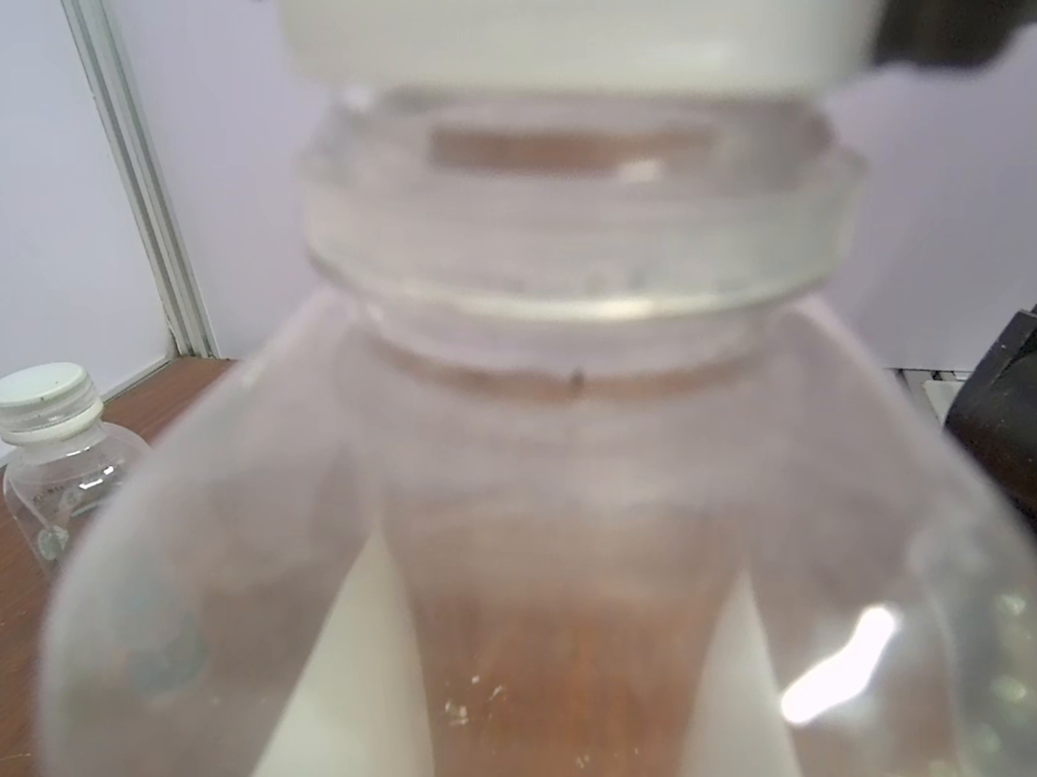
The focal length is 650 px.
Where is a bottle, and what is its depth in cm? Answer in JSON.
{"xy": [75, 456], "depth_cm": 27.7}
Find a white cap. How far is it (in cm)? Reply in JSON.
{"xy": [43, 404], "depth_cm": 26.3}
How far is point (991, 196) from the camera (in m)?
0.483
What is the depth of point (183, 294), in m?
0.690
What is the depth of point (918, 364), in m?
0.565
